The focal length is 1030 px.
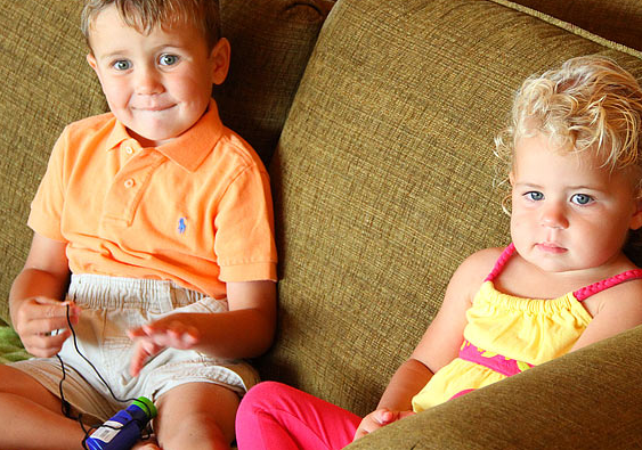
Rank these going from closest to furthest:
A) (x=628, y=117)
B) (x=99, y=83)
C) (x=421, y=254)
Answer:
(x=628, y=117)
(x=421, y=254)
(x=99, y=83)

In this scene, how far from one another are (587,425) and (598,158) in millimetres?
395

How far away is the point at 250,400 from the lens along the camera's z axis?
1.40 m

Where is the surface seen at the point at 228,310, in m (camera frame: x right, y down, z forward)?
(-0.14, 0.13, 1.55)

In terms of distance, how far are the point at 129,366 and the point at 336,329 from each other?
1.06 feet

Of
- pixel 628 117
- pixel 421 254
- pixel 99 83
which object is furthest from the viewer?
pixel 99 83

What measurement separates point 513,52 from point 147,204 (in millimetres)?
598

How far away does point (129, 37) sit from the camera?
152 centimetres

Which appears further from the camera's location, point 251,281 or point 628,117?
point 251,281

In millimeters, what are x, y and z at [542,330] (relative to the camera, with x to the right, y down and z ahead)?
(262, 125, 1230)

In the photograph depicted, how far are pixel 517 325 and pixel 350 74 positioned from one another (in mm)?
483

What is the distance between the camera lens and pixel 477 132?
53.4 inches

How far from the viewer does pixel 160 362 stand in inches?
60.6

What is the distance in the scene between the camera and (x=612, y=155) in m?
1.17

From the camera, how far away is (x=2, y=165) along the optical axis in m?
1.78

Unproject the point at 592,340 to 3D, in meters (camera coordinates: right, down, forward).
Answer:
(0.31, 0.13, 1.18)

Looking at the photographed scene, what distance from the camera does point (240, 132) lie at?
5.50 feet

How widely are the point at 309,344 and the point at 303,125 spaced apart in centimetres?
33

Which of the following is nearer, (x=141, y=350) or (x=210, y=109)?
(x=141, y=350)

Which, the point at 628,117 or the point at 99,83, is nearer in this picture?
the point at 628,117

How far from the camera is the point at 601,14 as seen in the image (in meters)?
1.56

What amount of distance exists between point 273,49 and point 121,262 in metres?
0.41

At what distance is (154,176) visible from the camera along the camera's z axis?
5.22 ft
